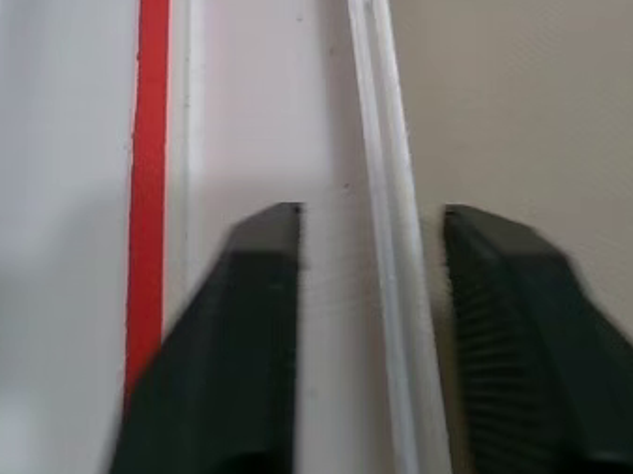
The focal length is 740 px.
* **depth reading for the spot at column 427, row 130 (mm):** 116
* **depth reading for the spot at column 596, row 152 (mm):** 108
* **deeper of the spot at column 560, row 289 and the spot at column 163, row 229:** spot at column 163, row 229
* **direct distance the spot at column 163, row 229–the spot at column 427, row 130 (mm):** 45
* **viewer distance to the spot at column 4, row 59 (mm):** 148
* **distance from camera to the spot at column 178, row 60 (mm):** 135
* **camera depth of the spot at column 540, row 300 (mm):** 73
